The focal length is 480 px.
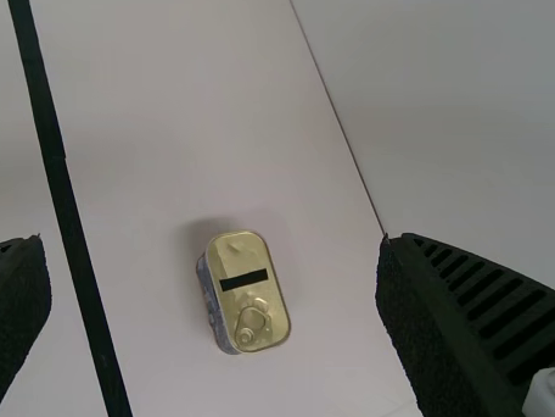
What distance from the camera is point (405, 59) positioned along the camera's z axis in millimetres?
468

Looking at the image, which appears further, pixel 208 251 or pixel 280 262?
pixel 280 262

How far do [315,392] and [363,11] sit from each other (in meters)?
0.381

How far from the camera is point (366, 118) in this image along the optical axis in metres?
0.528

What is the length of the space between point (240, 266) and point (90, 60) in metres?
0.256

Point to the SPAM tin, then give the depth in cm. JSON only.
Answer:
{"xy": [245, 292], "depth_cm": 39.6}

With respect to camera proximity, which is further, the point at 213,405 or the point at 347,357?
the point at 347,357

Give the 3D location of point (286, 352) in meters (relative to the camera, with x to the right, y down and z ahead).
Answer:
(0.008, 0.133, 0.439)

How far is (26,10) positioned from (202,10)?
0.186m

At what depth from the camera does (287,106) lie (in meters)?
0.542

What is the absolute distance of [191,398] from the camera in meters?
0.392

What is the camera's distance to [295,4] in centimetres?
60.0

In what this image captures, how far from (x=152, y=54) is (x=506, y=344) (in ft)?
1.596

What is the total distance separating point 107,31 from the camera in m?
0.484

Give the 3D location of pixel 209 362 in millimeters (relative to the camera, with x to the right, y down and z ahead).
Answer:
(-59, 133, 409)

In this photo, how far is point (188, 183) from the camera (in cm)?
46.0

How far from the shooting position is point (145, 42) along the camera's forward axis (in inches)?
19.58
